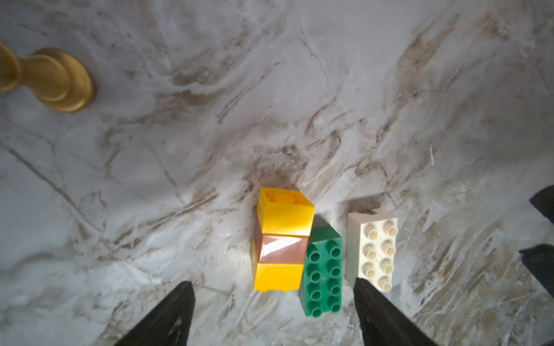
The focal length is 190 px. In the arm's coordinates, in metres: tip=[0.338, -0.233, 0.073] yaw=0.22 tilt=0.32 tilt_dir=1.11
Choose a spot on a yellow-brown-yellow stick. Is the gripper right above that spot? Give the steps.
Yellow-brown-yellow stick: pixel (281, 239)
Where the gripper would land: (264, 253)
Offset right in the picture: about 0.011 m
Offset up in the picture: about 0.008 m
Picture right, in the arm's axes = (cos(yaw), sin(yaw)) = (cos(0.22), sin(0.22)) = (0.976, 0.218)
Picture up, in the arm's axes = (-sin(yaw), cos(yaw)) = (-0.218, 0.976)
Move = offset right * picture right + offset up * picture up = 0.011 * (0.976, 0.218) + 0.008 * (-0.218, 0.976) = (0.009, 0.010) m
Goal = tip + move = (0.338, -0.233) + (0.009, 0.010) = (0.347, -0.223) m
Length of the move = sqrt(0.009^2 + 0.010^2) = 0.013 m
Lined up (within 0.02 m)? 0.013 < 0.02, so yes
